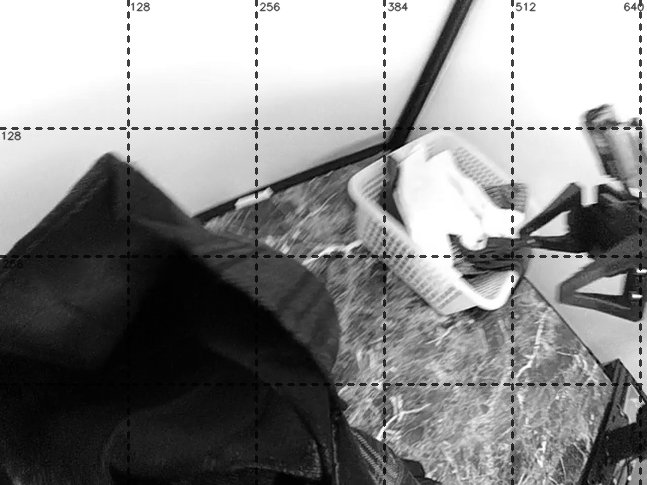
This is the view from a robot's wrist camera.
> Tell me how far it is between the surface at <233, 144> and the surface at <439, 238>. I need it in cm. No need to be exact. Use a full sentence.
A string stretched from the surface at <233, 144> to the surface at <439, 238> would measure 34 centimeters.
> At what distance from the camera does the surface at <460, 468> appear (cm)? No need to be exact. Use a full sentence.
The distance from the camera to the surface at <460, 468> is 36 centimeters.
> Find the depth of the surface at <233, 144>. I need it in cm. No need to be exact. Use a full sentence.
The distance between the lens and the surface at <233, 144> is 46 centimeters.
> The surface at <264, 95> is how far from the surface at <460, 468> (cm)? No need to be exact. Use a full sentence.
The vector from the surface at <460, 468> to the surface at <264, 95> has a length of 56 centimeters.
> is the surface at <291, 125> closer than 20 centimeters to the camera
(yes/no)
no
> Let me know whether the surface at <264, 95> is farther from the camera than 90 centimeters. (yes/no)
no
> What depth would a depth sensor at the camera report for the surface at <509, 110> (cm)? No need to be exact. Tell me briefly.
The camera depth at the surface at <509, 110> is 57 centimeters.
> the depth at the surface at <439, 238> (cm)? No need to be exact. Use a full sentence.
Looking through the camera, the surface at <439, 238> is about 52 centimeters away.
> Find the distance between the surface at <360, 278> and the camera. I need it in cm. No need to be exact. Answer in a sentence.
The distance from the camera to the surface at <360, 278> comes out to 51 centimeters.
